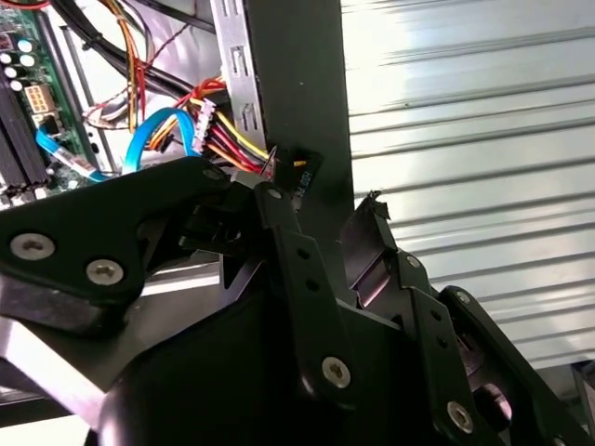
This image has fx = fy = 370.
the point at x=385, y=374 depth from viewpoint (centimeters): 7.7
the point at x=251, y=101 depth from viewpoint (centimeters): 15.6
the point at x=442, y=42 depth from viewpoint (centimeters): 31.2
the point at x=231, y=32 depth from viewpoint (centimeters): 14.4
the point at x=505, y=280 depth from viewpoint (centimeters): 43.0
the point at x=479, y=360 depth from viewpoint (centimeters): 10.1
